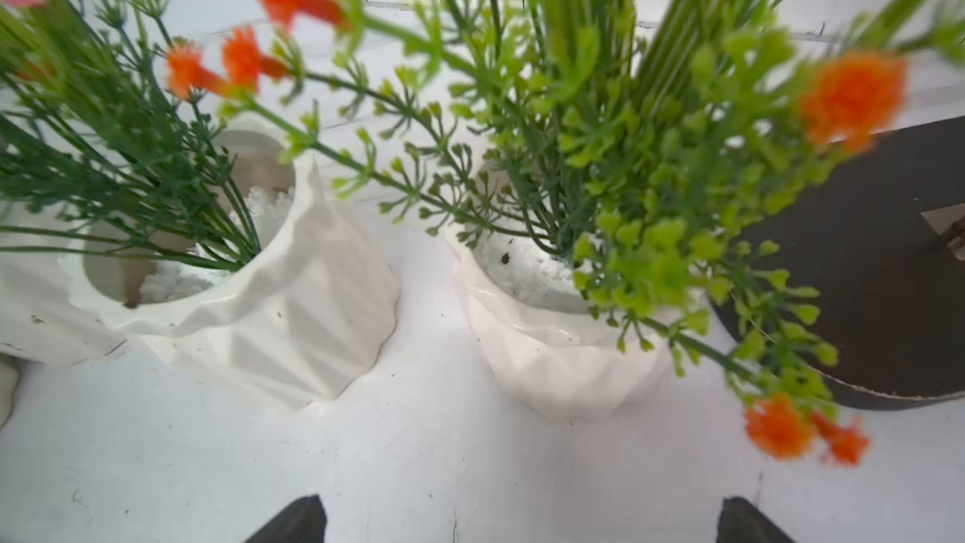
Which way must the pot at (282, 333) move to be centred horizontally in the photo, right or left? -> right
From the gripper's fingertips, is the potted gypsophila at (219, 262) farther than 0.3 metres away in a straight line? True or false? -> false
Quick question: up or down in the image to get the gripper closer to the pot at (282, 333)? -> up
